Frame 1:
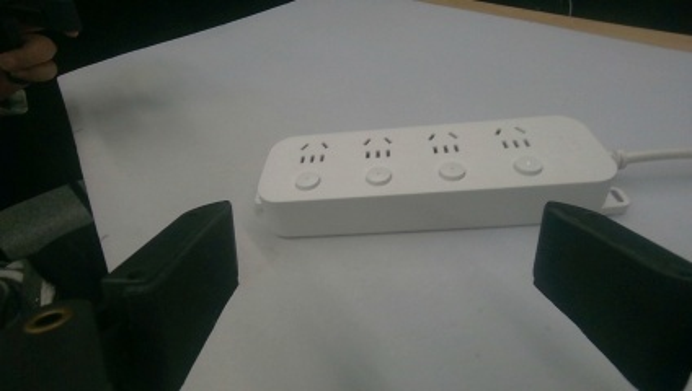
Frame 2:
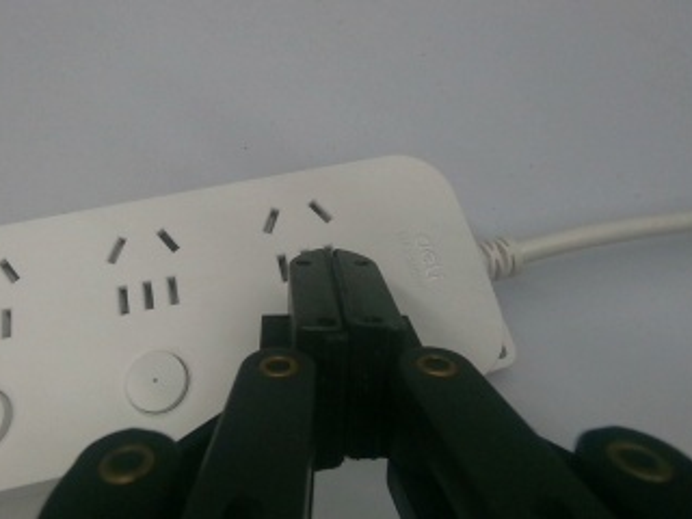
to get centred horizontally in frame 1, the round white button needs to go left.
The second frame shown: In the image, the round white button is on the left.
